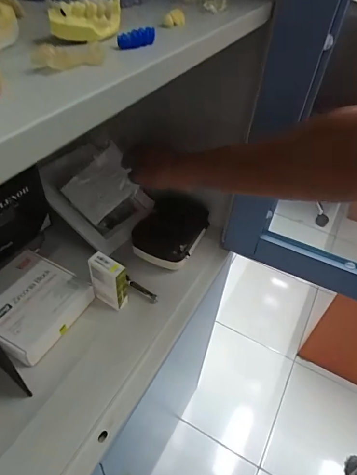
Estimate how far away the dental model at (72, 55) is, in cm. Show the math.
Edges: (30, 57), (104, 56)
Actual span ≈ 4.6 cm
Apparent span = √((104 − 30)² + (57 − 56)²) = 74 px
Focal length ≈ 350 px
Depth = focal length × actual span ÷ apparent span = 350 × 4.6 ÷ 74 = 21.8 cm
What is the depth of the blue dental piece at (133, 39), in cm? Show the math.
Edges: (117, 43), (155, 34)
Actual span ≈ 2.9 cm
Apparent span = √((155 − 117)² + (43 − 34)²) = 39 px
Depth = focal length × actual span ÷ apparent span = 350 × 2.9 ÷ 39 = 26.0 cm
